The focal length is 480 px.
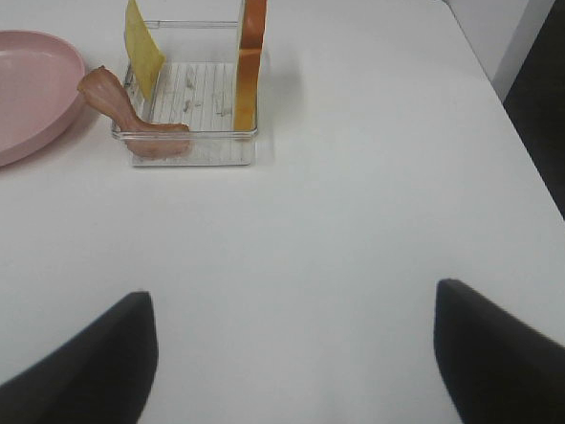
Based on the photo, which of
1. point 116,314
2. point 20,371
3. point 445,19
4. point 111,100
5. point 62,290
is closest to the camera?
point 116,314

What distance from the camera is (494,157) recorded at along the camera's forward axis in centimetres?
48.4

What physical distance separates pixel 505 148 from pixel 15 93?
0.522 metres

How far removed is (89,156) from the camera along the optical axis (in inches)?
18.61

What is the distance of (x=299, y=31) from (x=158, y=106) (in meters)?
0.221

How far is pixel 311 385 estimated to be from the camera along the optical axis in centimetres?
34.0

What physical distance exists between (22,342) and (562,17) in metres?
2.346

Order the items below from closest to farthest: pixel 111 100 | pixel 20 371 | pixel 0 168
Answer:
pixel 20 371, pixel 111 100, pixel 0 168

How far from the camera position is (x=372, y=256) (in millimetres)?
408

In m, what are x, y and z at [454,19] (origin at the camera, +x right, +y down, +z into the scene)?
(0.234, -0.261, 0.642)

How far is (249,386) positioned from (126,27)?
0.362 meters

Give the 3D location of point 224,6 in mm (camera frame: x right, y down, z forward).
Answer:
(-79, -280, 645)

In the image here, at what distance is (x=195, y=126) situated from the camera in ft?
1.650

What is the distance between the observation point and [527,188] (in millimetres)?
460

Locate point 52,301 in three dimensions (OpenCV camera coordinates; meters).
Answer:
(-0.177, 0.069, 0.376)

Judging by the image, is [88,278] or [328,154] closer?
[88,278]

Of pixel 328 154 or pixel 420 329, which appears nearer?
pixel 420 329

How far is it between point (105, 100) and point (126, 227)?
0.113m

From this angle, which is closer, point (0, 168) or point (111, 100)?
point (111, 100)

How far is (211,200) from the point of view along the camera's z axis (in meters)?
0.442

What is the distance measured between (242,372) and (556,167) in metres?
1.466

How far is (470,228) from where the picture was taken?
429 millimetres

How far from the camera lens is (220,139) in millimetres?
437
